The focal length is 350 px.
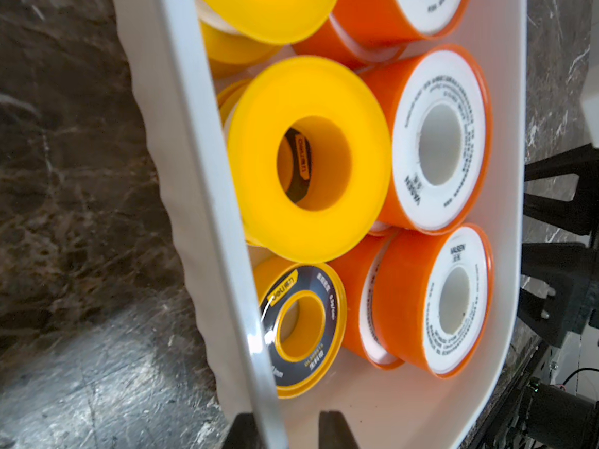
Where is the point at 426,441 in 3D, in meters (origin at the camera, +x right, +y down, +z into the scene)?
(0.057, 0.092, 0.157)

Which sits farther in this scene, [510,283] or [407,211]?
[510,283]

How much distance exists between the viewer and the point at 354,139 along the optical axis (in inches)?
4.48

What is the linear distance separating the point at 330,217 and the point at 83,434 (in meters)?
0.11

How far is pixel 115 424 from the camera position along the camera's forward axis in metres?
0.12

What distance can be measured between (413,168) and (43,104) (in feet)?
0.42

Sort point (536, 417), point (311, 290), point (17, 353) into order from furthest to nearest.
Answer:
1. point (536, 417)
2. point (311, 290)
3. point (17, 353)

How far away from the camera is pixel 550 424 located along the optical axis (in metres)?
0.40

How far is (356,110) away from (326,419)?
0.09 m

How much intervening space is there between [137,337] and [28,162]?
0.210ft

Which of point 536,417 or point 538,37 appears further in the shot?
point 536,417

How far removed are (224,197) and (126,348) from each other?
0.09 metres

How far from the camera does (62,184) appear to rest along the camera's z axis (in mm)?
104

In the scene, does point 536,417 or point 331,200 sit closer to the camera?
point 331,200

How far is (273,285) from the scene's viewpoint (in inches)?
5.37

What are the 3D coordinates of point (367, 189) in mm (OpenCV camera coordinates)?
(23, -11, 118)

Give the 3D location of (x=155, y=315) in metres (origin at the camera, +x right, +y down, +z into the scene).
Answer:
(-0.054, 0.032, 0.127)

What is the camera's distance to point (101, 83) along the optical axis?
0.356 feet

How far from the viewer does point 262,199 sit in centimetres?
9.9

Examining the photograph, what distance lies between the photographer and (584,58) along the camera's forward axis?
46.6 cm

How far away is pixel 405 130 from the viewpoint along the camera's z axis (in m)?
0.13

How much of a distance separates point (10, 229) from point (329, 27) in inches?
4.86

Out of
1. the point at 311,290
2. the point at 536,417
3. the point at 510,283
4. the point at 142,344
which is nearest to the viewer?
the point at 142,344
